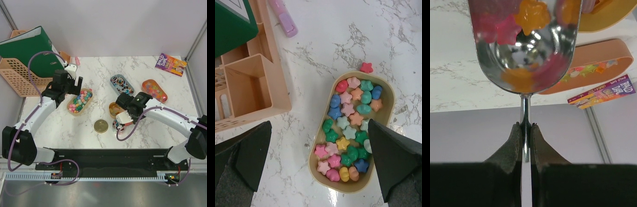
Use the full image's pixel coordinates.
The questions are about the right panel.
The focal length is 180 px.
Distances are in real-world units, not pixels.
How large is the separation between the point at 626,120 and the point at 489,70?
0.644 meters

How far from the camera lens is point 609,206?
0.030m

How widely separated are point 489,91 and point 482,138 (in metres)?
0.191

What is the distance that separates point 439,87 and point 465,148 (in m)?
0.229

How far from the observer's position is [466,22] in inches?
8.61

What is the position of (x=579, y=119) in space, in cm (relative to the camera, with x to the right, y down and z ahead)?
(18.7, 6.3, 73.9)

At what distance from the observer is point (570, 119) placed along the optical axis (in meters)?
0.716

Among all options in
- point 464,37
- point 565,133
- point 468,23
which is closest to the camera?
point 468,23

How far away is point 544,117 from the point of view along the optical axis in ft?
2.182

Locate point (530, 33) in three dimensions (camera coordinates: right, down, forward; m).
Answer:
(-0.002, -0.041, 0.105)

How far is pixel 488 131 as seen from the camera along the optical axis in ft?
1.819

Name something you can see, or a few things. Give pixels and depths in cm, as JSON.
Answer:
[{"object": "silver metal scoop", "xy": [526, 41], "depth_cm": 10.8}]

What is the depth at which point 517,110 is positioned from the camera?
62.4 centimetres

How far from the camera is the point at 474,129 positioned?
539 mm

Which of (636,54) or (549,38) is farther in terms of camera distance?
(636,54)

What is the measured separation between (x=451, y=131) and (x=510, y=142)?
0.467 meters

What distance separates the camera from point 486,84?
0.376 m

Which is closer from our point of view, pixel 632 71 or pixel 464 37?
pixel 464 37
